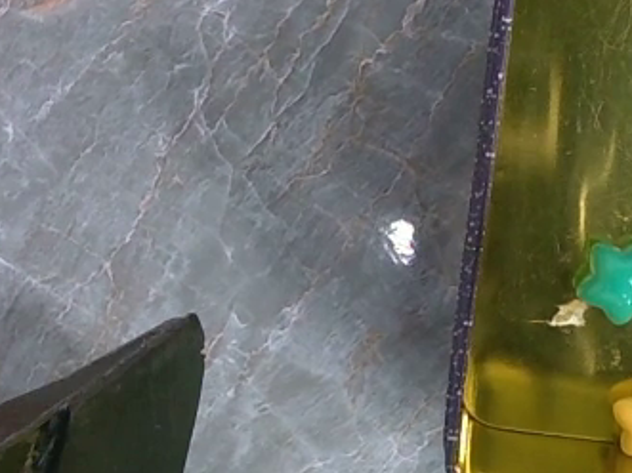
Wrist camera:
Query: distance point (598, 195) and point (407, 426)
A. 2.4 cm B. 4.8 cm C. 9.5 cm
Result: C
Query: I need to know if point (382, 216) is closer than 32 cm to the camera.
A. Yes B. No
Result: A
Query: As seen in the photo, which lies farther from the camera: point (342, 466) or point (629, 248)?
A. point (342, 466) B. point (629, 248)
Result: A
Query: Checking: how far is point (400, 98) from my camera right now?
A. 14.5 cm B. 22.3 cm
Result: B
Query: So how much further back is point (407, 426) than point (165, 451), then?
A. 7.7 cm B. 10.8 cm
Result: B
